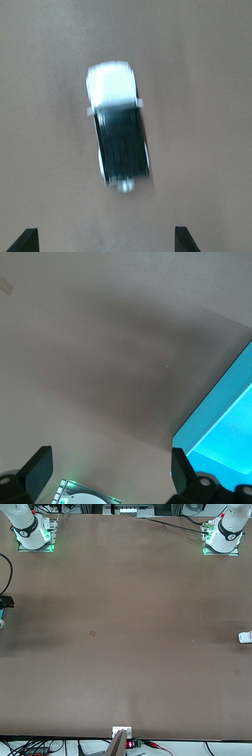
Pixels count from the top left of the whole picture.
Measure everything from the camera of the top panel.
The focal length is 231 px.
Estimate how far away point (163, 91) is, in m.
0.266
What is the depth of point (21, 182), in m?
0.264
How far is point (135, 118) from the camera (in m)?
0.228
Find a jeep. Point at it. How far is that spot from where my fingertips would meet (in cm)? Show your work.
Where the fingertips would meet: at (108, 232), depth ~ 16.4 cm
Jeep: at (119, 135), depth ~ 22.8 cm
Forward = object depth - fingertip depth = 22.8 - 16.4 = 6.4 cm
Right of the fingertips ~ 0.7 cm
Down from the fingertips ~ -7.2 cm
Distance = sqrt(forward**2 + right**2 + down**2) = sqrt(6.4**2 + 0.7**2 + (-7.2)**2) = 9.7 cm
